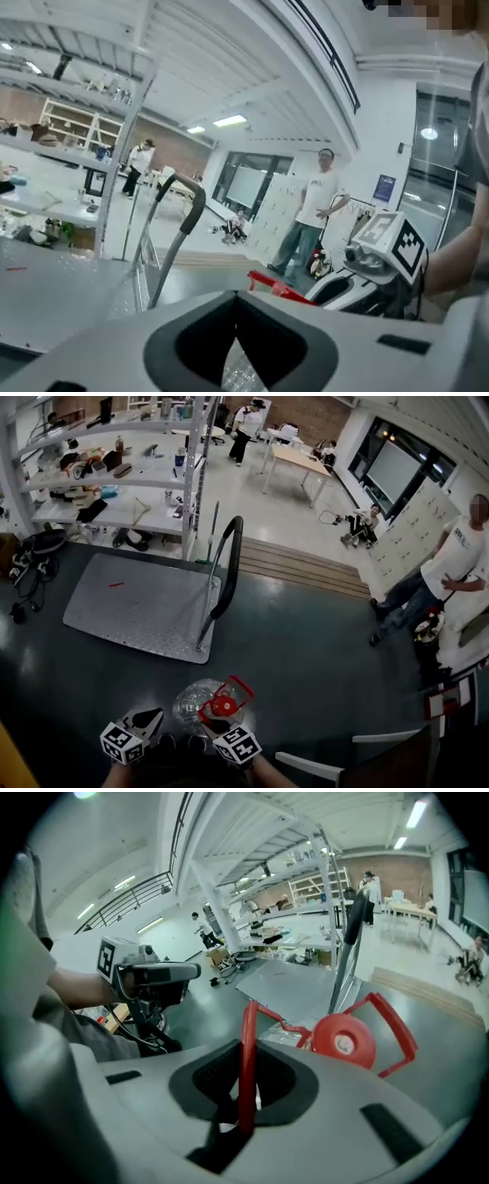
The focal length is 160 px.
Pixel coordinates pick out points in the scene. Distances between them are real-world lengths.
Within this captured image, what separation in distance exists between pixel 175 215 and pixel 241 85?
311.1 cm

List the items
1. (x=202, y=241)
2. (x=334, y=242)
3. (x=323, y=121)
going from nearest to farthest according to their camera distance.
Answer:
1. (x=323, y=121)
2. (x=334, y=242)
3. (x=202, y=241)

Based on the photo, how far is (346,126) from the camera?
2379 mm

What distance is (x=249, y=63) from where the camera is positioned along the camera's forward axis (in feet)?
6.372

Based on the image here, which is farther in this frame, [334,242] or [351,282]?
[334,242]

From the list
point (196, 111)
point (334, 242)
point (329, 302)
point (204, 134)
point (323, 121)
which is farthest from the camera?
point (204, 134)

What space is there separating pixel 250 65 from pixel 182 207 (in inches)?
156.10

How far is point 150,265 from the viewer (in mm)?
559

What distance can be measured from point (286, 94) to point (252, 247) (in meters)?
3.011

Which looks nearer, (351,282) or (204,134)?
(351,282)

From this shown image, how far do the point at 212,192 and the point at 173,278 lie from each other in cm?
438.2

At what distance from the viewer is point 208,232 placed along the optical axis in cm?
354.9

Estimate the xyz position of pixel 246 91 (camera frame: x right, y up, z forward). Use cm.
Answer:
(5.9, 184.3, 260.8)

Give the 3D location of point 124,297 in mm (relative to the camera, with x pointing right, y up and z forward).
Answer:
(-610, -508, 594)

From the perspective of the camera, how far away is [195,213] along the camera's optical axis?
18.37 inches

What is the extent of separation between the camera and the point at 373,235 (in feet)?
0.584

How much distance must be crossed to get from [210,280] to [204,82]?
3.316 m

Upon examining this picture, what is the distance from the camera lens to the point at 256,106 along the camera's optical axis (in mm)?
3060

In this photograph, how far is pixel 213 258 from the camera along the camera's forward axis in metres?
2.117

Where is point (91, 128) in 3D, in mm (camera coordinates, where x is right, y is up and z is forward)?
(-4824, 2336, 3721)

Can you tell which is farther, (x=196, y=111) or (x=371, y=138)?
(x=196, y=111)

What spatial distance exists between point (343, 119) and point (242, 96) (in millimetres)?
1740

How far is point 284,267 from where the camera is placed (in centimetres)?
208.5
